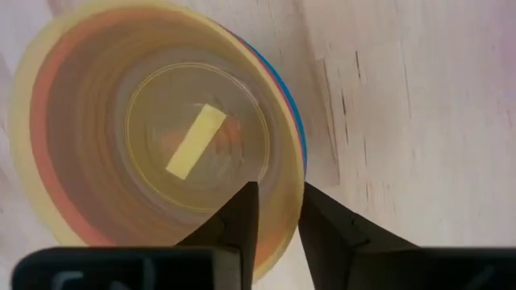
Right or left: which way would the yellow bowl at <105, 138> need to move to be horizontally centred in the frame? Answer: right
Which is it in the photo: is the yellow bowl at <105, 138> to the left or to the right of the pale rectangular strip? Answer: left
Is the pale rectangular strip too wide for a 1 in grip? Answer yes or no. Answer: No.
